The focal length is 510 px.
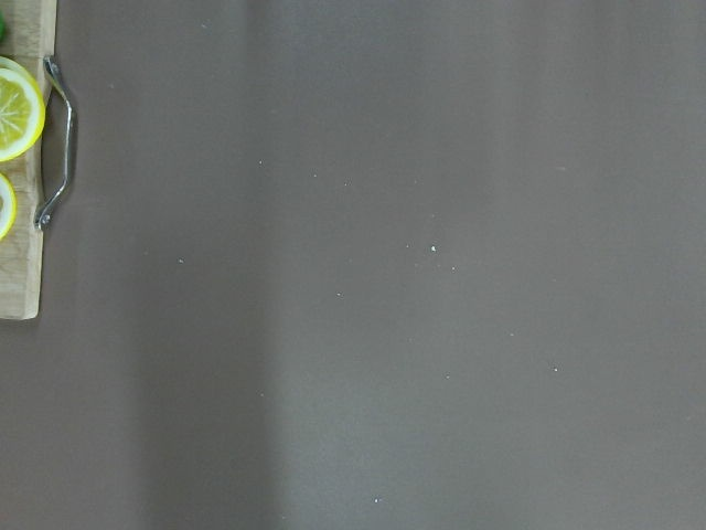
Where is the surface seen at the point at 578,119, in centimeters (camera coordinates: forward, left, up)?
(36.1, -15.9, 10.2)

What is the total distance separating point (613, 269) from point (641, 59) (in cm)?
15.1

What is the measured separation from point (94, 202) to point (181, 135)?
76 millimetres

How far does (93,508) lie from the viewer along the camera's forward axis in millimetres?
354

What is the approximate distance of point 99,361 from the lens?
353 millimetres

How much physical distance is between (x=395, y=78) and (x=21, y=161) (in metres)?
0.256

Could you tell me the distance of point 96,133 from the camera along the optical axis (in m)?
0.351

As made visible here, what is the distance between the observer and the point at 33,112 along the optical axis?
319 mm

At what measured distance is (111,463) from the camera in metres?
0.354

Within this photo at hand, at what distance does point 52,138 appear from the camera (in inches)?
13.71

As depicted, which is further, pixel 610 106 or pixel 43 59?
pixel 610 106

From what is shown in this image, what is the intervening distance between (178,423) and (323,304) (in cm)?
13.1

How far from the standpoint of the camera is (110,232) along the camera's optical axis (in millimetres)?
352

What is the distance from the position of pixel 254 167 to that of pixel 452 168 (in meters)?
0.139

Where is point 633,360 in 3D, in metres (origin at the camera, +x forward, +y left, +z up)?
(0.363, -0.199, -0.069)

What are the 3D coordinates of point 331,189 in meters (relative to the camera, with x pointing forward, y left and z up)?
(0.356, 0.016, 0.052)

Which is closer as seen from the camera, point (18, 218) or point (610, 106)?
point (18, 218)

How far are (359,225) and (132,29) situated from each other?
8.14 inches

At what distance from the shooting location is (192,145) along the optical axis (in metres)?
0.353

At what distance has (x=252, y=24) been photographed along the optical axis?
0.354 meters
